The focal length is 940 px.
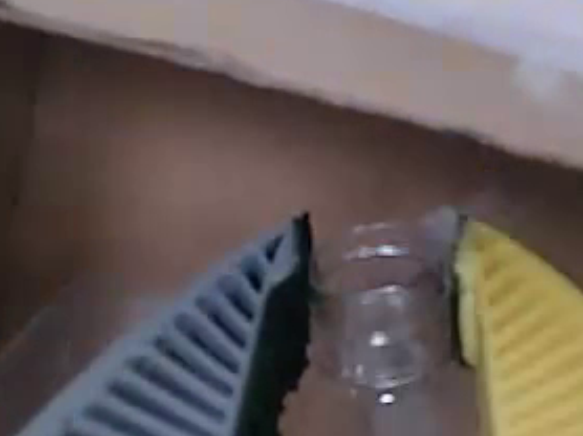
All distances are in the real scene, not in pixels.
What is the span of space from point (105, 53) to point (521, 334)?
0.10m

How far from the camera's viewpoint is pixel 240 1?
14.7 centimetres

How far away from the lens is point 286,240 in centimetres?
13.2

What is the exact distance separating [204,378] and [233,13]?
58 mm

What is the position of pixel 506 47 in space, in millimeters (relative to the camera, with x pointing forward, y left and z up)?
(155, -36, 29)

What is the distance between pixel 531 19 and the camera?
15.3 cm

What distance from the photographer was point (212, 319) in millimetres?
118

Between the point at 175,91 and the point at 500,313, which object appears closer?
the point at 500,313

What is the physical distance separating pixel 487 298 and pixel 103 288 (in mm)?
95

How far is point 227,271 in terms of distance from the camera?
123 mm

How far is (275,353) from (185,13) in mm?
51

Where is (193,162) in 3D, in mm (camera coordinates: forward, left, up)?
(179, 18, 10)

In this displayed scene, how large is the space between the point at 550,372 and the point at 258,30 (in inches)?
2.50

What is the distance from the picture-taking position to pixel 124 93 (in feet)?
0.58

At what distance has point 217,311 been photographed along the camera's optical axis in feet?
0.39

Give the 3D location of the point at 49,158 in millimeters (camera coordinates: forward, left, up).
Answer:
(185, 45, 12)

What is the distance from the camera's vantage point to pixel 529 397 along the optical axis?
10.5 cm

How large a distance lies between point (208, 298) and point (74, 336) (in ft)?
0.28

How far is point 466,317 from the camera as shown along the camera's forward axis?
0.405 ft
